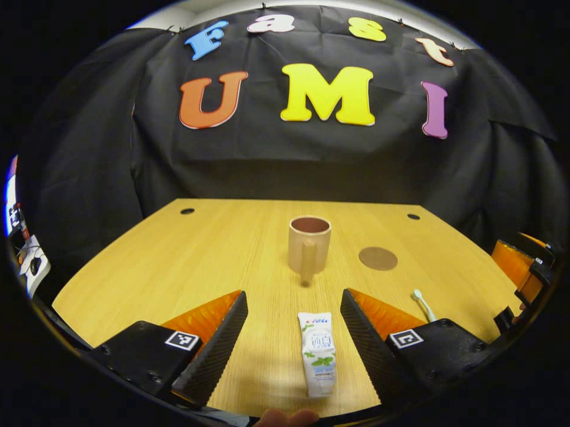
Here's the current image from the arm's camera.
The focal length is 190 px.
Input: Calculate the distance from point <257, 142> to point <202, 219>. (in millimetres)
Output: That's roughly 361 mm.
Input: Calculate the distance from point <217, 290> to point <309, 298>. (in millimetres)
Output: That's roughly 150 mm.
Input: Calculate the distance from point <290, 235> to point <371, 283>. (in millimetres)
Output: That's roughly 176 mm.
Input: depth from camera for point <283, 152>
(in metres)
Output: Looks like 0.645 m.
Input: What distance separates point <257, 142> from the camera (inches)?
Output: Maybe 25.0 in.
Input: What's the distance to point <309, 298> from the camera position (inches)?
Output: Approximately 10.5 in.
